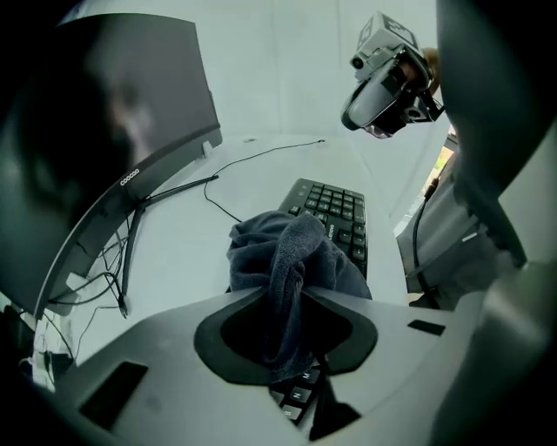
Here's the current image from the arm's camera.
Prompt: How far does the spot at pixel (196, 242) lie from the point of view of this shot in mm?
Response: 188

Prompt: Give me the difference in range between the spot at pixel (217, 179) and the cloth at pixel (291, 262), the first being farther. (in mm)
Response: 216

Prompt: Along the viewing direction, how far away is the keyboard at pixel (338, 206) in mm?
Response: 197

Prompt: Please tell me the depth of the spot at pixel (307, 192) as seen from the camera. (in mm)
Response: 225

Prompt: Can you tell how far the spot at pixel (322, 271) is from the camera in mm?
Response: 114

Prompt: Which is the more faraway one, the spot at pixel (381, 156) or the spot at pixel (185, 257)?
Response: spot at pixel (381, 156)

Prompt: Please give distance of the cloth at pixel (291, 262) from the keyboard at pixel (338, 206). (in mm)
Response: 137

